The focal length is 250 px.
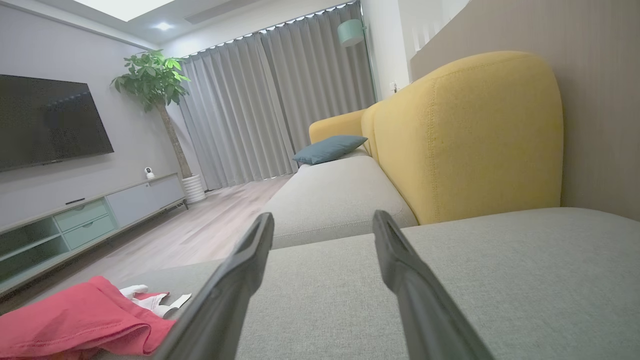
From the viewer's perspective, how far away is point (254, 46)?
354.1 centimetres

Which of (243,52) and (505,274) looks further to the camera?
(243,52)

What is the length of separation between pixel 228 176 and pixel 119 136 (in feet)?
5.282

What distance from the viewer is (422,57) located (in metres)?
1.415

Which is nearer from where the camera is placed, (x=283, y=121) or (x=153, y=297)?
(x=153, y=297)

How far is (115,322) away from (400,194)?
2.540 ft

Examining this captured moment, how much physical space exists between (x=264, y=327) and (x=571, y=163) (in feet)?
2.315

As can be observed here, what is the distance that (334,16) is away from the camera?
334.3cm

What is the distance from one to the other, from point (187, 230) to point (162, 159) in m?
1.674

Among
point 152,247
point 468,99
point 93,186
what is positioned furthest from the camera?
point 93,186

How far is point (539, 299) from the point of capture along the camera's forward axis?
0.252 m

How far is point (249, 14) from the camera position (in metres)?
3.392

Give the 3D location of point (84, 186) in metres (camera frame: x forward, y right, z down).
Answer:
(2.302, -2.268, -0.127)

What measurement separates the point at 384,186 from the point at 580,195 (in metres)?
0.503

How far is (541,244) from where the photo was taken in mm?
339

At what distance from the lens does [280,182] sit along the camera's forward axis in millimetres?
3461

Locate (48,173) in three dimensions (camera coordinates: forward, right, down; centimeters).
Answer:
(201.6, -233.4, -22.6)

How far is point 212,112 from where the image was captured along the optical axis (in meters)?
3.854

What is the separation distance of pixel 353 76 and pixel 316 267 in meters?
3.682

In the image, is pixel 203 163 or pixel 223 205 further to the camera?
pixel 203 163

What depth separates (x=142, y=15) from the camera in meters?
2.828

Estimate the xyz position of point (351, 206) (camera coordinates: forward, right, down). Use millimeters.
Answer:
(745, 95, 19)

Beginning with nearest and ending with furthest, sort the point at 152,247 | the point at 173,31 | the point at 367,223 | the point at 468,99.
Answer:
the point at 468,99
the point at 367,223
the point at 152,247
the point at 173,31
